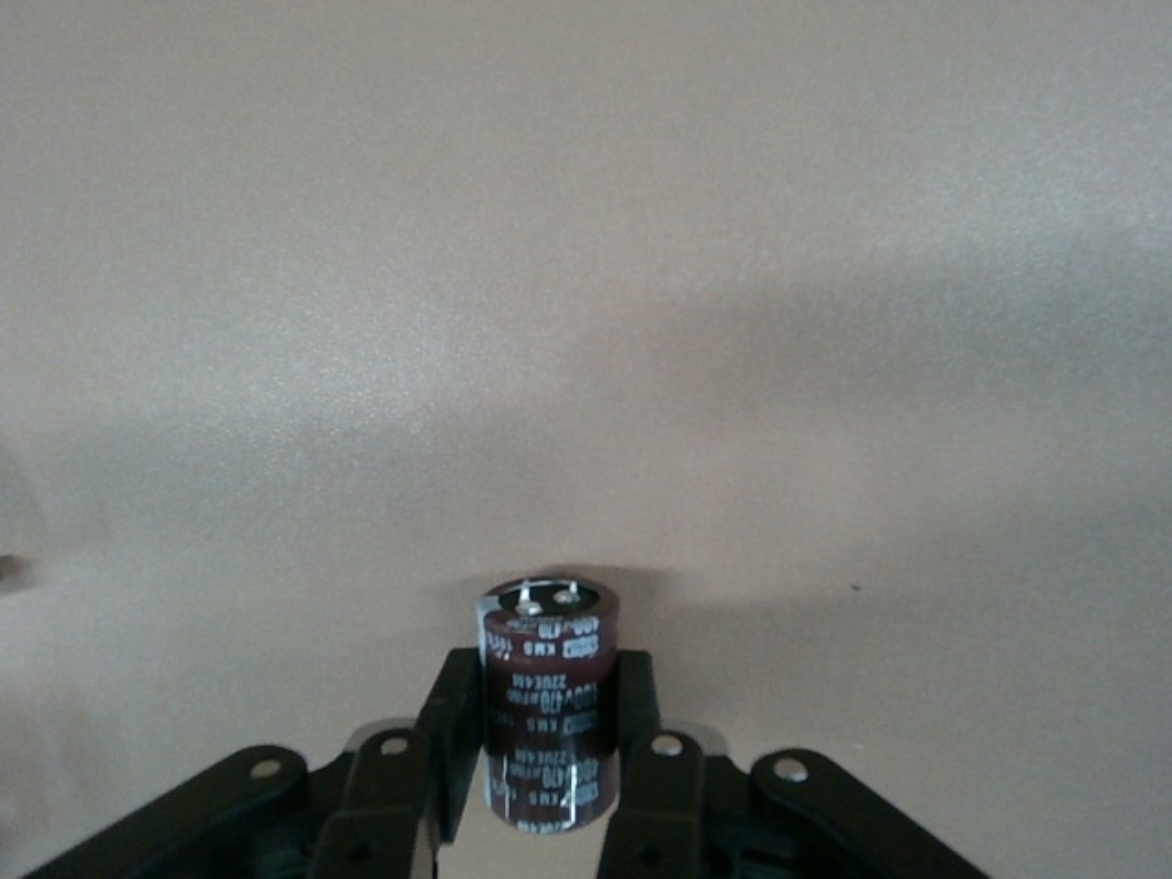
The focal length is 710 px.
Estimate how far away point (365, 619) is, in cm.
18.4
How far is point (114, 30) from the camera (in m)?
0.17
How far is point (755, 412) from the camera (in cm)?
16.4
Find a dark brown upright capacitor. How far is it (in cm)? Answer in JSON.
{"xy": [544, 649], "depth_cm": 13.7}
